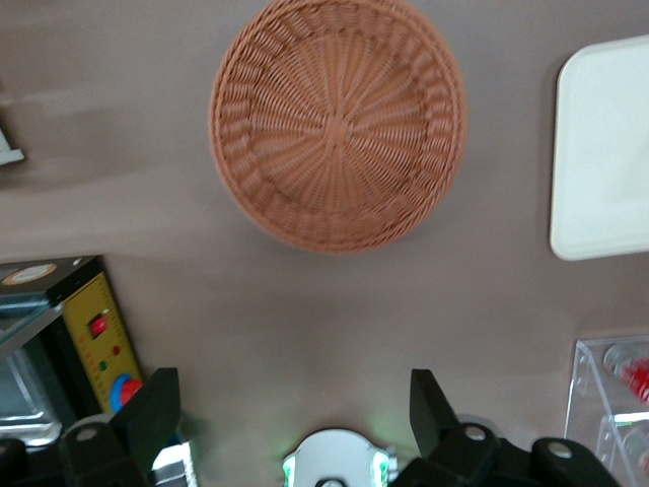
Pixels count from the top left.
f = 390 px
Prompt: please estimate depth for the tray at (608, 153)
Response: Approx. 49.3 cm

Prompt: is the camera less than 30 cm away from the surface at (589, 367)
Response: No

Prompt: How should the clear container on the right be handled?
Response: Keep it level and move it gently so its contents don't tip out.

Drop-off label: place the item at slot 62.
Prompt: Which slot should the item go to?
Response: The item should go to slot 62.

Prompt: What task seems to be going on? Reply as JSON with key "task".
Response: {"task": "unclear; the gripper is open above a tabletop, holding nothing"}

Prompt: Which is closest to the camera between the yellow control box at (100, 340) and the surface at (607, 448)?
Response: The yellow control box at (100, 340)

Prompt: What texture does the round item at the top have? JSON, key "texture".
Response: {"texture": "woven, with strands radiating from the centre"}

